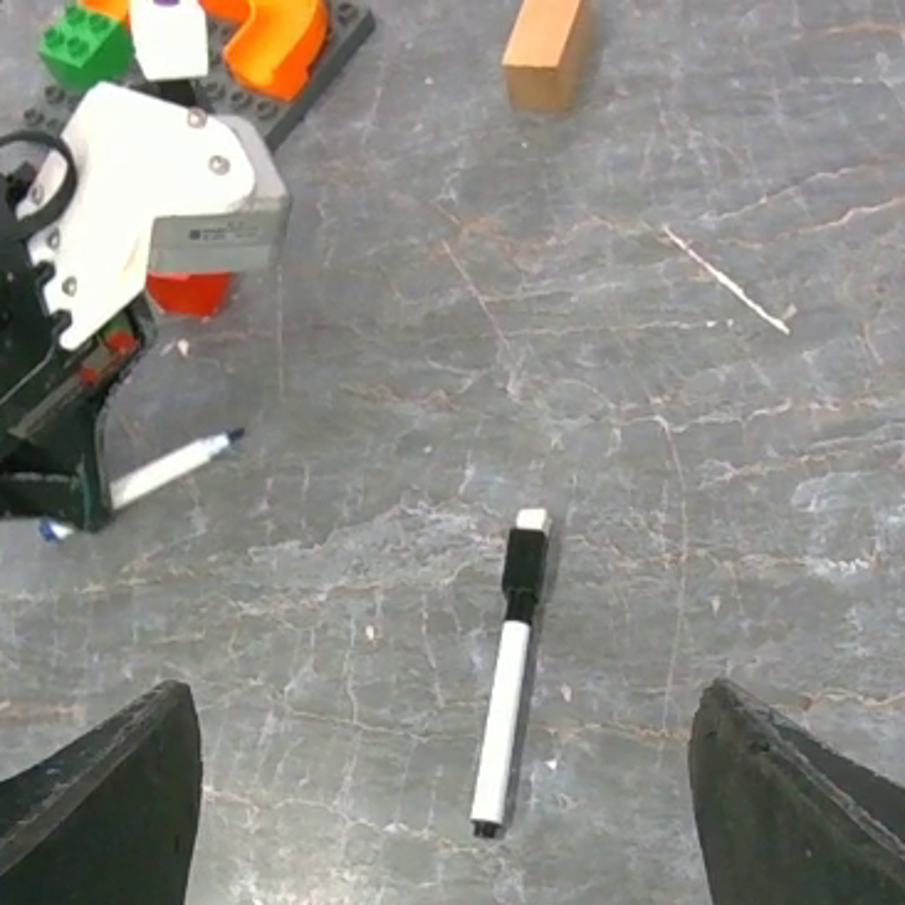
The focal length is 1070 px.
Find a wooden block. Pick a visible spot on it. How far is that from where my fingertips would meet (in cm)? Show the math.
Where the fingertips would meet: pixel (445, 702), depth: about 15.0 cm
Wooden block: pixel (552, 72), depth: about 43.2 cm
Forward = object depth - fingertip depth = 43.2 - 15.0 = 28.2 cm
Right of the fingertips: about 4.0 cm
Down from the fingertips: about -22.3 cm
Total distance = sqrt(forward^2 + right^2 + down^2) = sqrt(28.2^2 + 4.0^2 + (-22.3)^2) = 36.2 cm
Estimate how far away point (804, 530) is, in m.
0.357
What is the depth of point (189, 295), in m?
0.437
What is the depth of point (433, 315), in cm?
42.3
